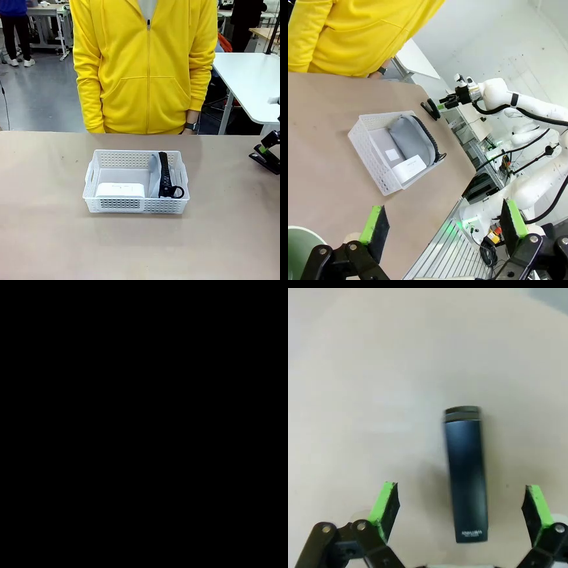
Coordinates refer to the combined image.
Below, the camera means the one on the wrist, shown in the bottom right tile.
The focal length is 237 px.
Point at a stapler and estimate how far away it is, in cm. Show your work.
Location: (467, 474)
Endpoints: (449, 476), (485, 473)
Span in pixels = sqrt((485 - 449)**2 + (476 - 473)**2) = 36 px
Physical span ~ 2.7 cm
Distance from the camera = focal length * physical span / span in pixels = 237 * 2.7 / 36 = 17.8 cm
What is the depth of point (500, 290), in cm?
21.6
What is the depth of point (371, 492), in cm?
22.7
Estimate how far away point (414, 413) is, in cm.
22.3
